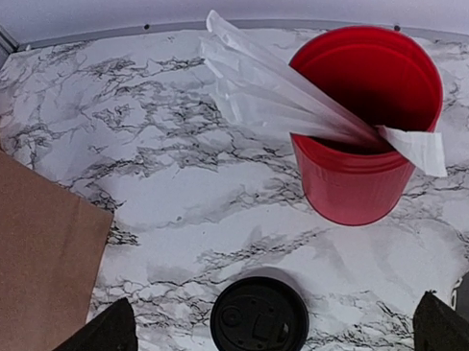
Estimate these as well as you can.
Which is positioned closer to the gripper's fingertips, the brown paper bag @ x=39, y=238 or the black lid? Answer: black lid
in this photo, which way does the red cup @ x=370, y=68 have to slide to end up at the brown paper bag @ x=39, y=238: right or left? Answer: left
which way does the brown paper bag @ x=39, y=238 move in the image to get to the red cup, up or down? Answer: up
